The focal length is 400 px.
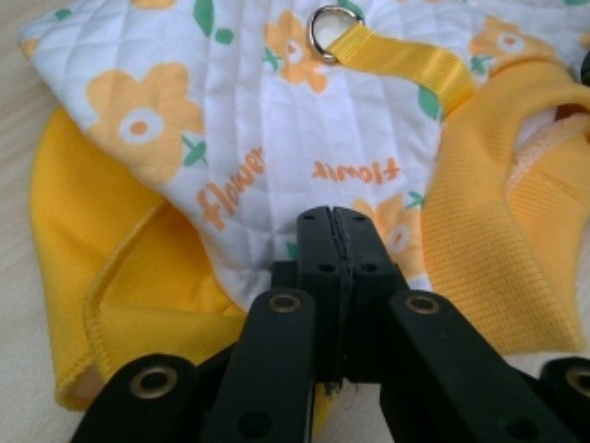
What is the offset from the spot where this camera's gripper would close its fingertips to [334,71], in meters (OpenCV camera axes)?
(0.002, -0.055, 0.013)

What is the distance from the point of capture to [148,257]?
9.5 cm

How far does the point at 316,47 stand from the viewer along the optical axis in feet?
0.421

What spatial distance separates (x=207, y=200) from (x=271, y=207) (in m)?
0.016

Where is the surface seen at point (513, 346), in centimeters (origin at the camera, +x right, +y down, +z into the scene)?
(4.7, 2.7, 8.5)

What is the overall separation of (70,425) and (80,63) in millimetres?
83

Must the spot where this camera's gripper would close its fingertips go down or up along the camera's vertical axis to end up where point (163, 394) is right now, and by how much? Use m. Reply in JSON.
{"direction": "down", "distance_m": 0.016}

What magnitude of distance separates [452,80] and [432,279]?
0.060 metres

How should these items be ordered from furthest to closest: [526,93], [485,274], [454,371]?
1. [526,93]
2. [485,274]
3. [454,371]

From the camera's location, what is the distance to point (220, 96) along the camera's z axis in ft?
0.323

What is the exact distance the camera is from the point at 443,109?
0.367 feet

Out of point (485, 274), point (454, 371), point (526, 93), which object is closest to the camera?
point (454, 371)

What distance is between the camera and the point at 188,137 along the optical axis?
3.56 inches

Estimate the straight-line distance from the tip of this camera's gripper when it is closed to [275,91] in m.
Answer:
0.047

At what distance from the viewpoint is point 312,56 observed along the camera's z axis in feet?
0.427

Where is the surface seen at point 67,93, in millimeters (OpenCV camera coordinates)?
(-51, -29, 89)

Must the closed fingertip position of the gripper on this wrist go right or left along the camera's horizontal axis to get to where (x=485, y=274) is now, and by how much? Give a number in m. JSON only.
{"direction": "right", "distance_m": 0.032}

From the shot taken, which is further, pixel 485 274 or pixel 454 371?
pixel 485 274

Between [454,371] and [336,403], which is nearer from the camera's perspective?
[454,371]

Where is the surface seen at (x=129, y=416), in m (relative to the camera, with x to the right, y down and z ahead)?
(-0.022, 0.025, 0.052)

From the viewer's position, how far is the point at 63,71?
0.300 ft

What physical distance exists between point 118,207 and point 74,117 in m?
0.024

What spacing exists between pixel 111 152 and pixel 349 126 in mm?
62

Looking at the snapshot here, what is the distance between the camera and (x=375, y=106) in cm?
11.4

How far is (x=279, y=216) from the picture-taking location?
9.7cm

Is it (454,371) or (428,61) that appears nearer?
(454,371)

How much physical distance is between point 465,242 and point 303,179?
0.135 ft
